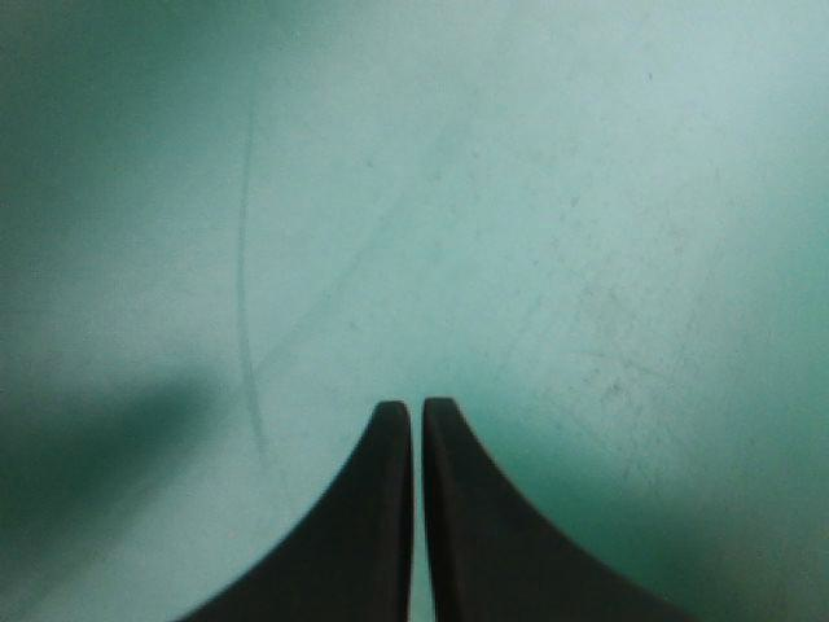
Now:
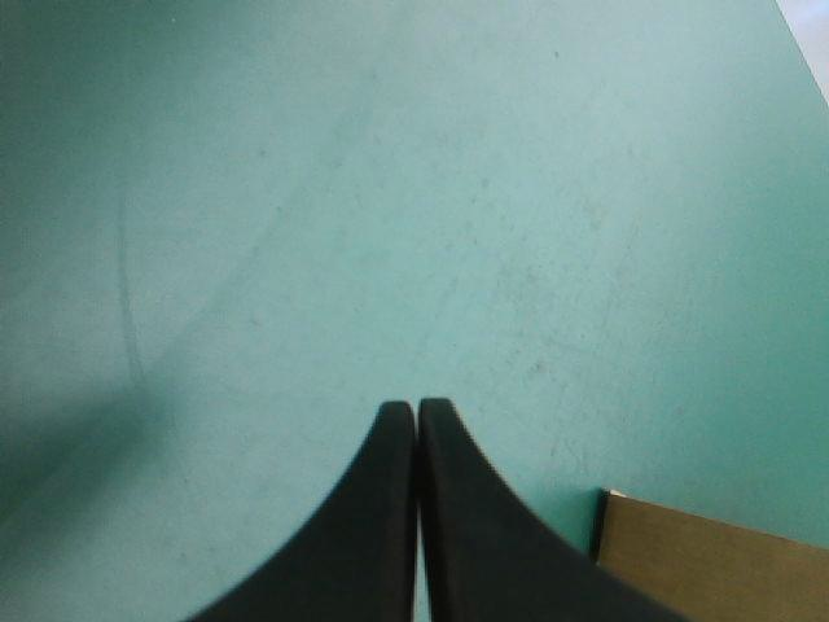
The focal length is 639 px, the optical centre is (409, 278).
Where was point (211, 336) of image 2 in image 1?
[314, 337]
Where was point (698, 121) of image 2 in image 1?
[787, 147]
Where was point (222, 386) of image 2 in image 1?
[321, 386]
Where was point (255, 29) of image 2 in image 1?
[370, 43]
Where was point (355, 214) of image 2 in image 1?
[450, 226]
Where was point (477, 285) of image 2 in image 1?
[561, 303]
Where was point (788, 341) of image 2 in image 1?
out of view
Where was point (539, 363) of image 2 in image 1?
[617, 385]
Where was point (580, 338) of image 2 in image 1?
[658, 362]
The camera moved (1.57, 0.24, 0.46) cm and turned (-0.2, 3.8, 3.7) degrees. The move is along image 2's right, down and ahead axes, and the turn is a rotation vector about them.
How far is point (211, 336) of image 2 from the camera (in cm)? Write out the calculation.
Same point in image 1: (314, 337)
Lens distortion: small
Corrected for the turn = (314, 337) rotated by (0.2, -3.8, -3.7) degrees = (274, 343)
Parallax in x = 274 − 211 = 63 px
Pixels from centre = 274 − 409 = -135 px
Depth = (focal length × move right − pixels from centre × move ahead) ÷ parallax = (639 × 1.57 − (-135) × 0.46) ÷ 63 = (1003.23 − (-62.1)) ÷ 63 = 1065.33 ÷ 63 = 16.9 cm
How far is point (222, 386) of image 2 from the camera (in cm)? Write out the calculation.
Same point in image 1: (321, 386)
Lens distortion: small
Corrected for the turn = (321, 386) rotated by (0.2, -3.8, -3.7) degrees = (285, 392)
Parallax in x = 285 − 222 = 63 px
Pixels from centre = 285 − 409 = -124 px
Depth = (focal length × move right − pixels from centre × move ahead) ÷ parallax = (639 × 1.57 − (-124) × 0.46) ÷ 63 = (1003.23 − (-57.04)) ÷ 63 = 1060.27 ÷ 63 = 16.8 cm
